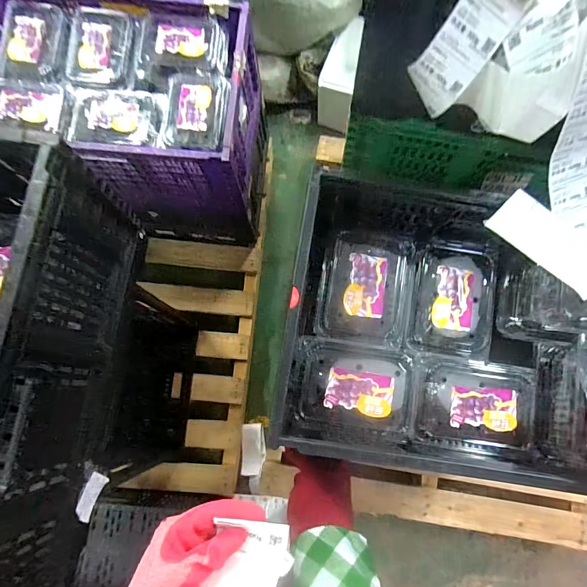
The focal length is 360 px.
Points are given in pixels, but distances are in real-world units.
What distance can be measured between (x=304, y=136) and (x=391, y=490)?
1.277 meters

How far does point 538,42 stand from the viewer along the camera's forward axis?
0.375 metres

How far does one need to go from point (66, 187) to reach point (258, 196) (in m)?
0.829

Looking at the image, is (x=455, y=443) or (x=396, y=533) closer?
(x=455, y=443)

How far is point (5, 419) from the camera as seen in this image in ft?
1.150

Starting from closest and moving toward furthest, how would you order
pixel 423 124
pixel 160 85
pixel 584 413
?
1. pixel 584 413
2. pixel 423 124
3. pixel 160 85

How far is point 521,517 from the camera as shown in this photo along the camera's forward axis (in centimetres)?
95.1

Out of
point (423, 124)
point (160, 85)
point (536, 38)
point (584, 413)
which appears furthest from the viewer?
point (160, 85)

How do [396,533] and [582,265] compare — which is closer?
[582,265]

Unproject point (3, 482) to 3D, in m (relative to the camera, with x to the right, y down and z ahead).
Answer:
(-0.287, 0.192, 0.356)

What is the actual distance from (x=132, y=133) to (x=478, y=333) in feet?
2.630

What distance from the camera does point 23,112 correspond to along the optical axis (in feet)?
2.724

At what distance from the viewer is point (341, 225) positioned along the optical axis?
2.114 ft

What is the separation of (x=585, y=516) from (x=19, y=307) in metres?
1.383

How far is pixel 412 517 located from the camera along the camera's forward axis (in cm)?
97.5

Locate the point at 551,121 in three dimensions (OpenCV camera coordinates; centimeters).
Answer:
(29.7, -19.2, 42.6)

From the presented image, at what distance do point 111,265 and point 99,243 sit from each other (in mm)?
41

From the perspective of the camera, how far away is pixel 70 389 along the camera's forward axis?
45.6 cm

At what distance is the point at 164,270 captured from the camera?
1.112 metres

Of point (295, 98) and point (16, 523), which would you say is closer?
point (16, 523)

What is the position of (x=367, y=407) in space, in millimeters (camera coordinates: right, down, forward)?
(119, 186, 548)

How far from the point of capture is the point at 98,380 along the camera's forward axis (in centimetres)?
51.2

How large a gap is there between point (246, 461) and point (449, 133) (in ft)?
3.448
